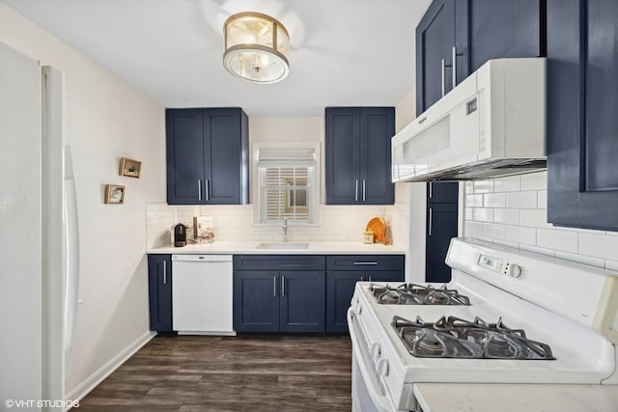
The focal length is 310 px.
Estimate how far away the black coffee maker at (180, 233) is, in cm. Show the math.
Edges: (179, 222), (179, 247)
Real size ≈ 25.6 cm
Size in pixels = 247 − 222 = 25 px
Distance = focal length × real size ÷ size in pixels = 310 × 25.6 ÷ 25 = 317.4 cm
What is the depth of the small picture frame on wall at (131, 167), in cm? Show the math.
Edges: (119, 167), (141, 167)
Real size ≈ 19.1 cm
Size in pixels = 141 − 119 = 22 px
Distance = focal length × real size ÷ size in pixels = 310 × 19.1 ÷ 22 = 269.1 cm
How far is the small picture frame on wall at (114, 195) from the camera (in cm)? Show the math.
Edges: (104, 194), (124, 194)
Real size ≈ 16.3 cm
Size in pixels = 124 − 104 = 20 px
Distance = focal length × real size ÷ size in pixels = 310 × 16.3 ÷ 20 = 252.7 cm
